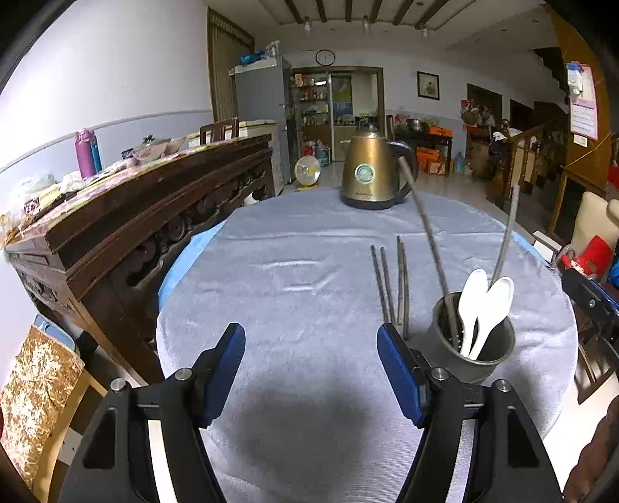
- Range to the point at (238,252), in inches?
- The camera is 17.9 in from the point at (238,252).
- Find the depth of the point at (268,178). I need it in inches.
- Roughly 39.6 in from the viewpoint.
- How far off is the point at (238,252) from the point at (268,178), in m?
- Around 0.661 m, point to point.
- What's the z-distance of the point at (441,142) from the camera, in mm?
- The point at (441,142) sits about 3245 mm away.
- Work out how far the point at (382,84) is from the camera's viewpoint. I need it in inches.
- The camera is 133.0 in from the point at (382,84).
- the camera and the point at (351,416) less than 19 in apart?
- yep
